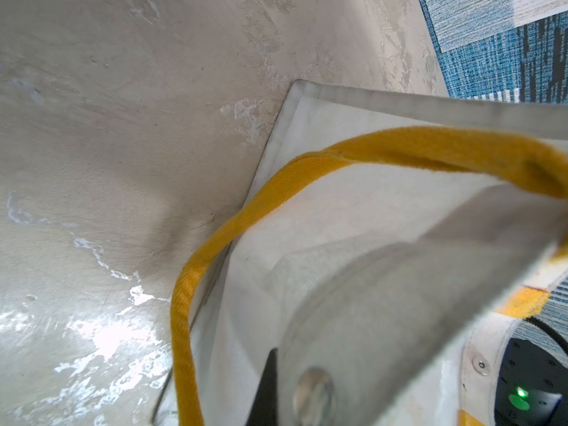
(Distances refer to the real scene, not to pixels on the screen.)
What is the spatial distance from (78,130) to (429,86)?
0.499 m

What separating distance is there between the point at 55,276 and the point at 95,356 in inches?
2.38

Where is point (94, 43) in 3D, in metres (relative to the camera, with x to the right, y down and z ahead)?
(-0.112, -0.095, 0.142)

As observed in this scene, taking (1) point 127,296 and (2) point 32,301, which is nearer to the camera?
(2) point 32,301

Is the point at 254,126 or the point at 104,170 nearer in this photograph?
the point at 104,170

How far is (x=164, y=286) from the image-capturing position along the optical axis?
190 mm

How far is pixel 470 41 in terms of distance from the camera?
446mm

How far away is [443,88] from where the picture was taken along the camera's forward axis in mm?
463

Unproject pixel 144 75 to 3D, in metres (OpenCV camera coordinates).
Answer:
(-0.093, -0.087, 0.160)

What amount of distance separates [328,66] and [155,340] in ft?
0.966

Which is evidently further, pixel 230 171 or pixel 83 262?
pixel 230 171

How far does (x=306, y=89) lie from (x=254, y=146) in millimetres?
72

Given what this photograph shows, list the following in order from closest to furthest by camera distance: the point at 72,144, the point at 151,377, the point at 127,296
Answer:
the point at 72,144, the point at 127,296, the point at 151,377

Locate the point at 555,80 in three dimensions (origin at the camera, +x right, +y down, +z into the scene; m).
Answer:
(0.523, -0.238, 0.439)

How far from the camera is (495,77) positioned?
18.95 inches

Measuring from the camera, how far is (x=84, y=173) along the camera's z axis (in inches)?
5.87

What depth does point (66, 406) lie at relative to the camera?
0.540 ft

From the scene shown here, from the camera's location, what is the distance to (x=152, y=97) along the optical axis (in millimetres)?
165

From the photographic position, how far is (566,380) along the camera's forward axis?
227mm

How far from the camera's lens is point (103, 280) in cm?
16.5

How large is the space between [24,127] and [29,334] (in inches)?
4.45

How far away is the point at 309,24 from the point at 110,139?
8.05 inches

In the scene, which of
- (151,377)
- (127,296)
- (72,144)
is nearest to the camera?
(72,144)
